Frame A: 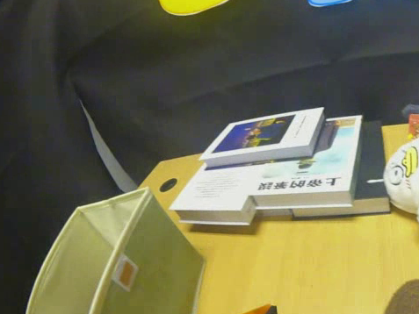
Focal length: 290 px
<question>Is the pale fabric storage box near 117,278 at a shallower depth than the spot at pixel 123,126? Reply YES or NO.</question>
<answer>YES</answer>
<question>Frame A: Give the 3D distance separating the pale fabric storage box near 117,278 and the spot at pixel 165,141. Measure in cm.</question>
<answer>74.9cm</answer>
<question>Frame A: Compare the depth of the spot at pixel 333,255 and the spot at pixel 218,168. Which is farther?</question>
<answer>the spot at pixel 218,168</answer>
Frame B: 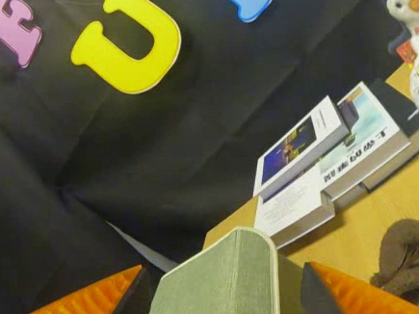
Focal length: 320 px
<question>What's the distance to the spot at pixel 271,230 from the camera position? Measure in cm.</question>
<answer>50.9cm</answer>
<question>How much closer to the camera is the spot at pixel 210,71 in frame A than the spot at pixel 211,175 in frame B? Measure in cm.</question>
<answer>16.9cm</answer>
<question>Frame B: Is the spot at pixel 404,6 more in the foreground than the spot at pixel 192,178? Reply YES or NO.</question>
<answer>YES</answer>
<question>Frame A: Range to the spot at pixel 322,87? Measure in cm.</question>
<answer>68.9cm</answer>
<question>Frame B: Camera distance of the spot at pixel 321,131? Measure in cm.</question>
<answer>55.7cm</answer>
